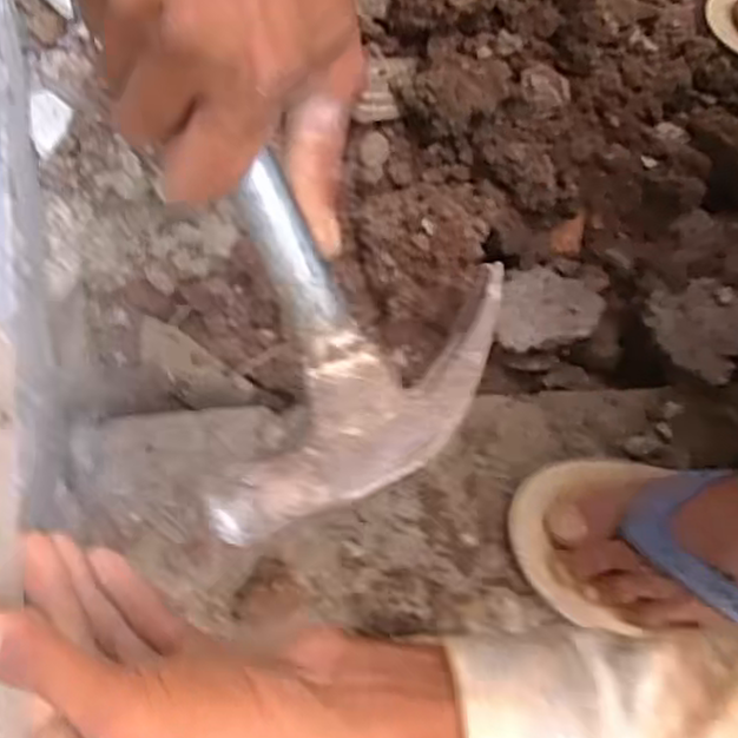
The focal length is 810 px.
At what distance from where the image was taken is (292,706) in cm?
25.6

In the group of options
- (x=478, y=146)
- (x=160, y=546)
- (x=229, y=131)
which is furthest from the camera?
(x=478, y=146)

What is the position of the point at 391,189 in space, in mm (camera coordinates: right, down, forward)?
(13, -123, 543)

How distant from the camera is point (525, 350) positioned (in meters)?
0.547

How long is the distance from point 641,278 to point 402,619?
27.0 centimetres

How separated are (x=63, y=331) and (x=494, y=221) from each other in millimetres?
287

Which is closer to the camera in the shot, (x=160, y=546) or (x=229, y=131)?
(x=229, y=131)

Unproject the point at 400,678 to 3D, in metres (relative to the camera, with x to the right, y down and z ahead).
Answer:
(0.007, 0.097, 0.274)

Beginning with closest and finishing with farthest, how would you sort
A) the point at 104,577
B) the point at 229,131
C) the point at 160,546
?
1. the point at 229,131
2. the point at 104,577
3. the point at 160,546

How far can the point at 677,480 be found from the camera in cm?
51.0

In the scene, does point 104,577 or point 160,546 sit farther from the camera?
point 160,546

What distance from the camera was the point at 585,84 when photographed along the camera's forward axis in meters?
0.560

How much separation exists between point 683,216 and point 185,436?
356 millimetres

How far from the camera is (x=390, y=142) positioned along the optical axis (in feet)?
1.842

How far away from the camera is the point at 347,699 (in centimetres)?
26.3

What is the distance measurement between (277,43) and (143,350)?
0.419 metres

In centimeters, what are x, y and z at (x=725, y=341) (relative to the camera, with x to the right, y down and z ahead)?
(21.9, -2.2, 55.8)

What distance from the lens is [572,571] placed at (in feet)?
1.641

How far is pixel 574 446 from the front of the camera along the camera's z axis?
0.547 meters

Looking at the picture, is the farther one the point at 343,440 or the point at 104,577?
the point at 104,577

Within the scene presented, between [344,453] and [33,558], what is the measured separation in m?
0.132

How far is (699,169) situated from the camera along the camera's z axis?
56.3cm

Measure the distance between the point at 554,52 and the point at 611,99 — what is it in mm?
49
